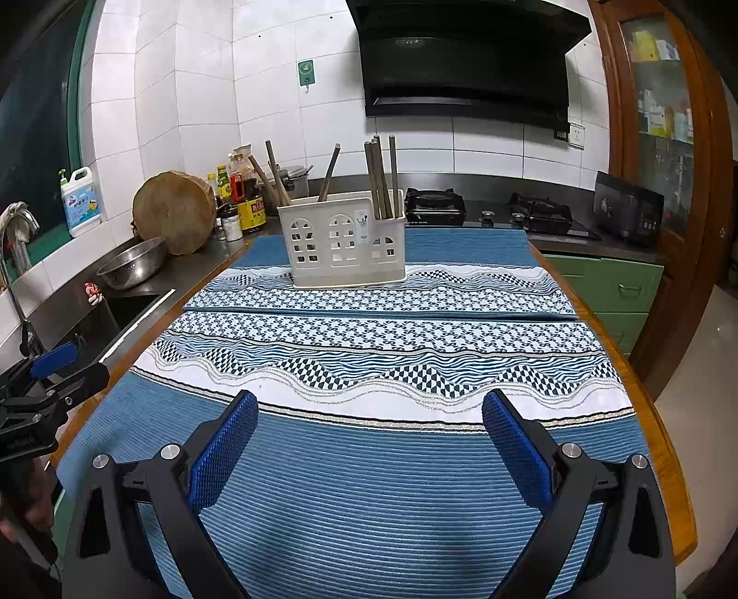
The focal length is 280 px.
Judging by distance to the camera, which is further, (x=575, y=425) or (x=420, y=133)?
(x=420, y=133)

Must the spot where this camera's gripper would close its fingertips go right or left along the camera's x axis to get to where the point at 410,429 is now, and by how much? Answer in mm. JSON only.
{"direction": "right", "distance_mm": 37}

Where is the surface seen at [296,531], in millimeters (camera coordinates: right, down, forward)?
(-54, 164, 163)

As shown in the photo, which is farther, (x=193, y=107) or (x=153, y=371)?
(x=193, y=107)

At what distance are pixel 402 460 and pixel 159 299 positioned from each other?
2.113ft

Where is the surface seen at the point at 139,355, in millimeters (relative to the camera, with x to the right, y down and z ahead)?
(-380, 69, 355)

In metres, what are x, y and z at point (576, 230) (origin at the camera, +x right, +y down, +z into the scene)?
(0.739, -0.296, 0.773)

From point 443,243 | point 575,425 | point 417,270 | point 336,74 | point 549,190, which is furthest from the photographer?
point 549,190

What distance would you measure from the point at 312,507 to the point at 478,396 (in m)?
0.185

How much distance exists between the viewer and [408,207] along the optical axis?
0.945m

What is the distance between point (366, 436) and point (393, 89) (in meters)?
1.199

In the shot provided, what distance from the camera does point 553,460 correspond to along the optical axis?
0.060m

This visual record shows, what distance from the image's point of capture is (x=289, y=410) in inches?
10.52

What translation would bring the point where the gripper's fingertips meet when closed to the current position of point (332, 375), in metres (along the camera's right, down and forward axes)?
(-0.040, 0.031, 0.174)

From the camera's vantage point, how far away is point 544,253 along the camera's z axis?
71.5 cm

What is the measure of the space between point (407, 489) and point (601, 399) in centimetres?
22.9

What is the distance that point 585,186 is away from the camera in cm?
98.4

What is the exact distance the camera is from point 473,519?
0.524 ft

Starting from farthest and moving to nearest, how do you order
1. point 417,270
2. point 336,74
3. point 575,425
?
point 336,74
point 417,270
point 575,425

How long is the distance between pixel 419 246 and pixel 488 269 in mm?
161

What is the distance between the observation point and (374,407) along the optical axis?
26.3 centimetres

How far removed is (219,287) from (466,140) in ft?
3.651

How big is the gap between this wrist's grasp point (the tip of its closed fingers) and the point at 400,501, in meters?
0.122

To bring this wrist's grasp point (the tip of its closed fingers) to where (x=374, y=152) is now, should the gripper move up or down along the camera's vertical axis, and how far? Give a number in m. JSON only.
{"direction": "up", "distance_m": 0.232}

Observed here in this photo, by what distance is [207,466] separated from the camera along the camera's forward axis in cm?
6.1

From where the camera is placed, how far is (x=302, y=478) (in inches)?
8.02
